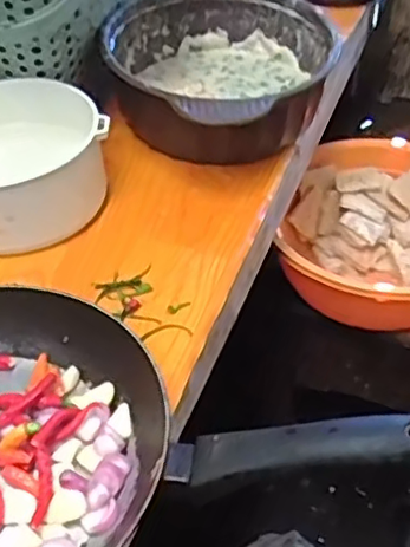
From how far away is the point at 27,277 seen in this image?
535 millimetres

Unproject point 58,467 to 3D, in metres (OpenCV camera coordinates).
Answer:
(-0.085, 0.112, 0.405)

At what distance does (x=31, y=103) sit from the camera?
2.007 feet

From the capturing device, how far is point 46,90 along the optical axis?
0.605 metres

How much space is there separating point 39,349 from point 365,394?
1.788 ft

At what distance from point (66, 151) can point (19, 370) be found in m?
0.245

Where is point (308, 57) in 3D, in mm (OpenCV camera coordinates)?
(100, -209, 701)

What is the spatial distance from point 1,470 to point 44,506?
3.7 centimetres

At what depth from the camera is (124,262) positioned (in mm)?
546

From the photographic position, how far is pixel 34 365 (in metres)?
0.477

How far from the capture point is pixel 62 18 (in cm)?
59.6

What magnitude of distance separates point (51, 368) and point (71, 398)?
33 millimetres

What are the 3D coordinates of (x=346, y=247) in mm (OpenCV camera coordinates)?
(168, -30, 854)

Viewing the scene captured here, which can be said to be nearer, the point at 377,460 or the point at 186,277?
the point at 377,460

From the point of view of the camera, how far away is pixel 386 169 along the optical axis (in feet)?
2.934

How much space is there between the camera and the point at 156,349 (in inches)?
19.42

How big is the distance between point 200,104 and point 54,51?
0.144 meters

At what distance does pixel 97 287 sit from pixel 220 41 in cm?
34.9

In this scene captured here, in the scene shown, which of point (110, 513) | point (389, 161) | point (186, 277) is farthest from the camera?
point (389, 161)

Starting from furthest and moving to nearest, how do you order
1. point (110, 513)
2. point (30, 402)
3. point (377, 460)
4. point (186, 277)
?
1. point (186, 277)
2. point (30, 402)
3. point (110, 513)
4. point (377, 460)

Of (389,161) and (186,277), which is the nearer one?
(186,277)

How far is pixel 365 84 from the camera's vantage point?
3.975 feet
